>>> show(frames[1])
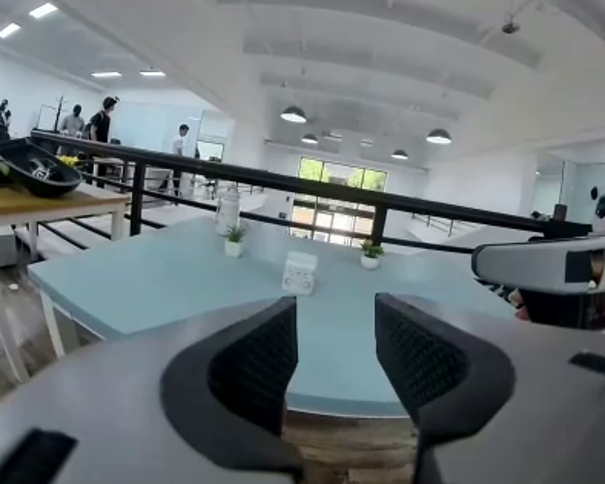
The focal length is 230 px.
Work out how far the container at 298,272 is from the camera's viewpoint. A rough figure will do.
~2 feet.
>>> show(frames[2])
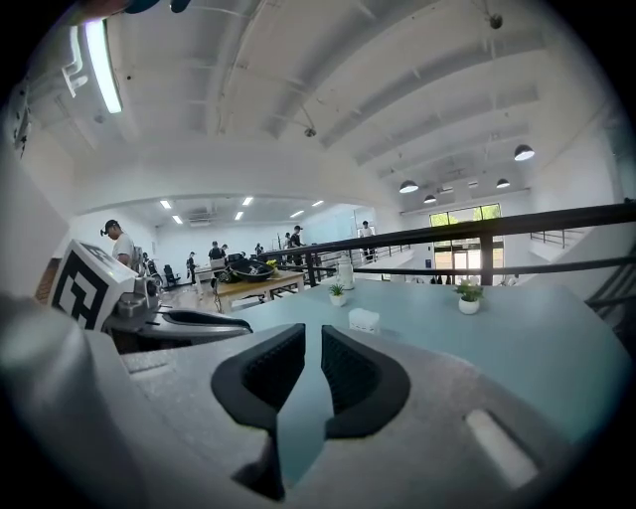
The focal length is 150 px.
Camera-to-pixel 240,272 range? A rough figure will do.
~4 feet.
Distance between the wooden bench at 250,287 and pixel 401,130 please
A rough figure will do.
~16 feet.
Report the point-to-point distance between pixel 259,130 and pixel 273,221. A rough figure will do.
~12 feet.
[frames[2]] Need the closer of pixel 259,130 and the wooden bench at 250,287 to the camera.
The wooden bench at 250,287.
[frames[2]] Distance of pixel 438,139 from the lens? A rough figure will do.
~10 feet.
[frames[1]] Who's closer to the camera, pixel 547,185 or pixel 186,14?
Pixel 186,14.
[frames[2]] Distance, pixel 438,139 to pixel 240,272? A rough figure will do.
~19 feet.
